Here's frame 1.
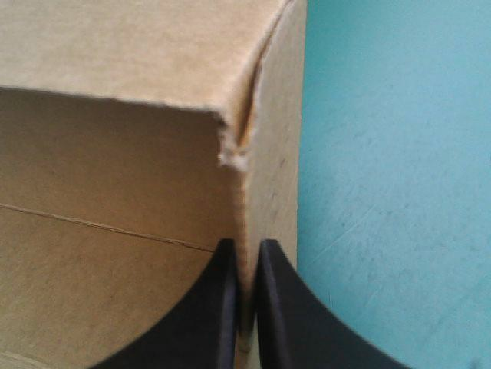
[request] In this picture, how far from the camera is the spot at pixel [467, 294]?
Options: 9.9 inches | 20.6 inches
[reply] 9.9 inches
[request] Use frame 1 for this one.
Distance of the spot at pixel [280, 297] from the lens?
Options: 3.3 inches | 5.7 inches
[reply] 3.3 inches
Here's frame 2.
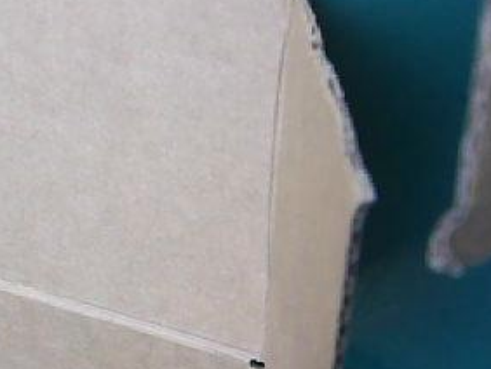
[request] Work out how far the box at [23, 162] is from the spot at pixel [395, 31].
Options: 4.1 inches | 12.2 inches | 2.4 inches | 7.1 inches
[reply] 4.1 inches
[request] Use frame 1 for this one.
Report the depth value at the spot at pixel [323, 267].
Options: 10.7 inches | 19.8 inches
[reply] 10.7 inches
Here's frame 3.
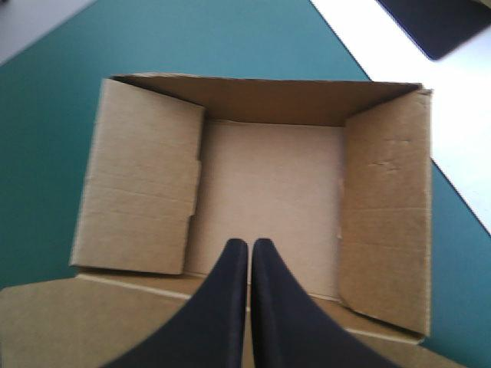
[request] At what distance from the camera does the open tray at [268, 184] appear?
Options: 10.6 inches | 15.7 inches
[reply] 15.7 inches
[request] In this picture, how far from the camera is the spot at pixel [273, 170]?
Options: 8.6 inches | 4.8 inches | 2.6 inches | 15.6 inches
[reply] 15.6 inches
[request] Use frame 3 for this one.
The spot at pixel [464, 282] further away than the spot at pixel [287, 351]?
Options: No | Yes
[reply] Yes
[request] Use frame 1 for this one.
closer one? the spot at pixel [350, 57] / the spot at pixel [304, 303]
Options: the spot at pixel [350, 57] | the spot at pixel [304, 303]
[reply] the spot at pixel [304, 303]
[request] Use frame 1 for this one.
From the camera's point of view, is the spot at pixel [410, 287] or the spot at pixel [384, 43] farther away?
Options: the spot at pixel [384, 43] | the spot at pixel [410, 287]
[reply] the spot at pixel [384, 43]
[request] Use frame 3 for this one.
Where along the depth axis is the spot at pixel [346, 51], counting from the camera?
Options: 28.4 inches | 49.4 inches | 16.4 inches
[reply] 16.4 inches
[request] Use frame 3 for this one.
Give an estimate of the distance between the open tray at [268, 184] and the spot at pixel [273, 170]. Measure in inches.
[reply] 0.6 inches
